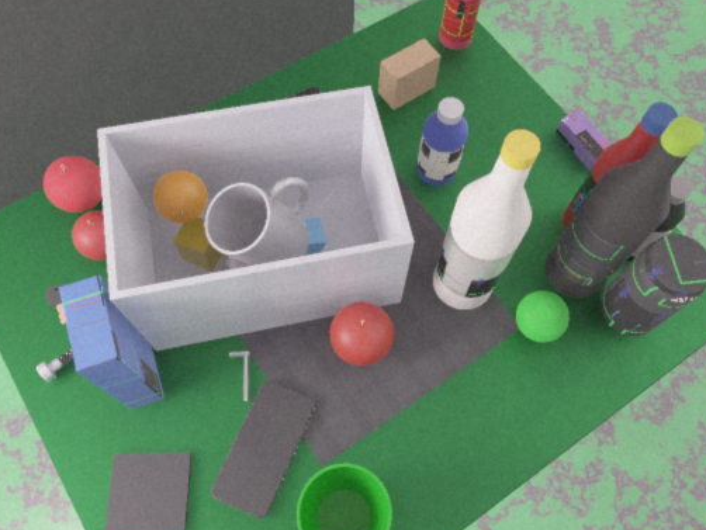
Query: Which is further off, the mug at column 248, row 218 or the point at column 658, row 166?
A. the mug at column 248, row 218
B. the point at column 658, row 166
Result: A
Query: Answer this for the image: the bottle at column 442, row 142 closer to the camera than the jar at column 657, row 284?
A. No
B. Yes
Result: A
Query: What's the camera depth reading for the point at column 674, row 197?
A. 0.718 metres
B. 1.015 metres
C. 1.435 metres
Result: A
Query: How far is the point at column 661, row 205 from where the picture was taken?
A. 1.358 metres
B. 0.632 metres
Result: B
